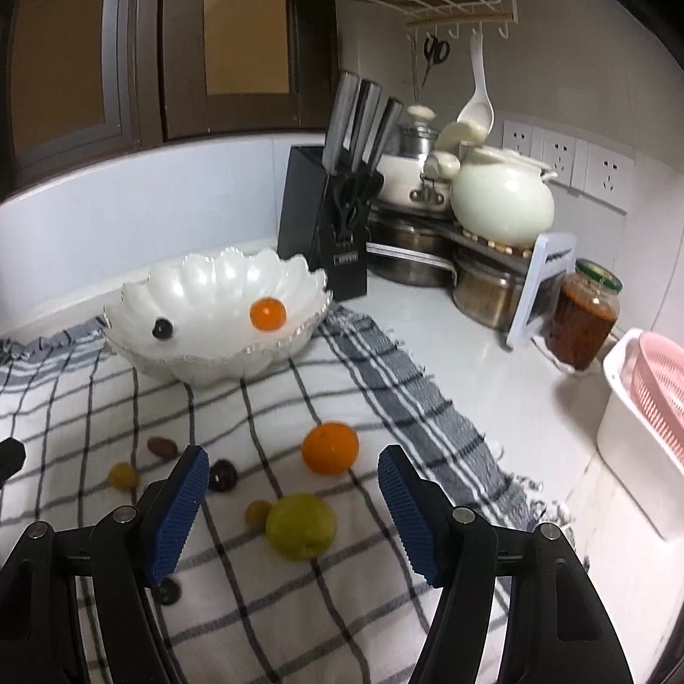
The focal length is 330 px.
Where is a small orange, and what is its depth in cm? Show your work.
Pixel: (331, 445)
Edges: (301, 448), (358, 448)
Apparent size = 358 − 301 = 57 px
Actual size ≈ 4.5 cm
Depth = focal length × actual size ÷ apparent size = 330 × 4.5 ÷ 57 = 26.1 cm
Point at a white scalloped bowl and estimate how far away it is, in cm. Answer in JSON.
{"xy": [205, 295], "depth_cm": 47.4}
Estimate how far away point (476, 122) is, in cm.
33.5
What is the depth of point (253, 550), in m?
0.206
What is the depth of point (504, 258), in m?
0.334
